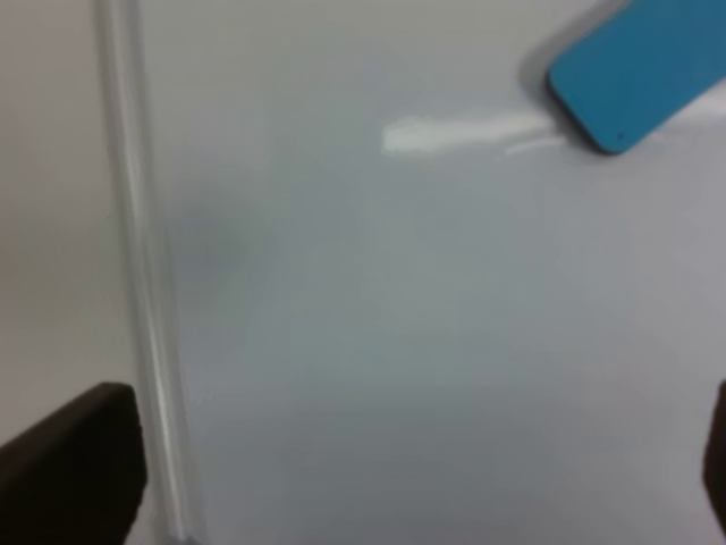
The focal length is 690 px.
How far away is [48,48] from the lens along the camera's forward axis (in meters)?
0.331

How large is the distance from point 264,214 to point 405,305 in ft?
0.248

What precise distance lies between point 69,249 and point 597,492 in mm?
258

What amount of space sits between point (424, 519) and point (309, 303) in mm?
105

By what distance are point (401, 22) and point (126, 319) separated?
0.599 feet

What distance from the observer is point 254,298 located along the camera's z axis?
0.312m

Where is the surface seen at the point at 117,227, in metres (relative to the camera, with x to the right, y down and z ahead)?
(-0.114, -0.019, 0.323)

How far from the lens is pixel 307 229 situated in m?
0.309

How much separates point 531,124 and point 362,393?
13.8 cm

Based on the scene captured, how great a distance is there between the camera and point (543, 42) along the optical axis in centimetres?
29.7

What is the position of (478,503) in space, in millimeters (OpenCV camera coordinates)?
(49, 100, 295)

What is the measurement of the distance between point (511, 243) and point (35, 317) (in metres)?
0.222

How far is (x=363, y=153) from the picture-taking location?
1.005ft

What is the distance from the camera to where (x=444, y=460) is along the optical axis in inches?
11.72

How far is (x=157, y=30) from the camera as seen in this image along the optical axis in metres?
0.318

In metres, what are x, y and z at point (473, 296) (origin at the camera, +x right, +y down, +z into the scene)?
(0.049, 0.012, 0.300)

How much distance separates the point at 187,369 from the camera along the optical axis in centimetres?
31.4

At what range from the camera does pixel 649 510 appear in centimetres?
28.7
